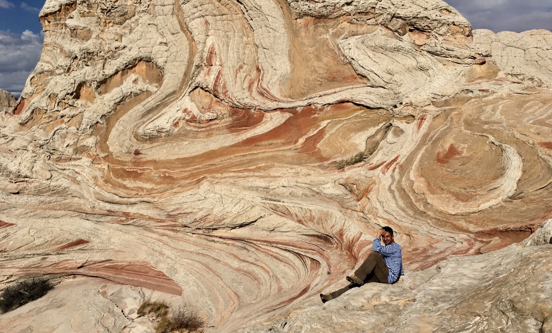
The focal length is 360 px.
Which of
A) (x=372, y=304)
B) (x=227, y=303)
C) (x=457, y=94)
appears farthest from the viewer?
(x=457, y=94)

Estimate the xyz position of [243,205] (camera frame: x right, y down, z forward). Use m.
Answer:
(-0.89, 1.07, 9.94)

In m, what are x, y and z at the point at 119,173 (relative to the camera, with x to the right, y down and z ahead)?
(-4.81, 0.21, 11.02)

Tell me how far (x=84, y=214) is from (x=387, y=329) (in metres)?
9.69

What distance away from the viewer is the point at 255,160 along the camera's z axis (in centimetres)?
1052

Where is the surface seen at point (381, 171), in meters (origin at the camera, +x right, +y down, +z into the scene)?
(2.85, 0.12, 9.65)

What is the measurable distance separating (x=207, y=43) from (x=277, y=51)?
2.28 meters

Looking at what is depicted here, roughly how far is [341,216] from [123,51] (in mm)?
8954

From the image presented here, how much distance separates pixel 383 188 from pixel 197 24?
7.76 metres

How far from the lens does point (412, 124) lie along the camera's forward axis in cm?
1022

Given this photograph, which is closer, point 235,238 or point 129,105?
point 235,238

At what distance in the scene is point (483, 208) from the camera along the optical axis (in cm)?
816

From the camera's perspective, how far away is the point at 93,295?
9.09m

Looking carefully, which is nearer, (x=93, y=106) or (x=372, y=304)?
(x=372, y=304)

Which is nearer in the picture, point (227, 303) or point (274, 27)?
point (227, 303)

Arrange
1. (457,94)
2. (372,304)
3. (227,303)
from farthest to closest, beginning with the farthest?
1. (457,94)
2. (227,303)
3. (372,304)

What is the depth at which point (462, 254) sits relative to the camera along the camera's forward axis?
738 centimetres

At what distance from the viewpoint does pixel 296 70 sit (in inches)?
460

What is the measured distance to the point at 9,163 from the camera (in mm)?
11180

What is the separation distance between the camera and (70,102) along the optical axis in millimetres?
11719

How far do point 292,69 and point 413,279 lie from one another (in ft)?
26.3

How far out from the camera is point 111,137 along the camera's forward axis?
1148cm

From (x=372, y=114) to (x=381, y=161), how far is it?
5.59 ft
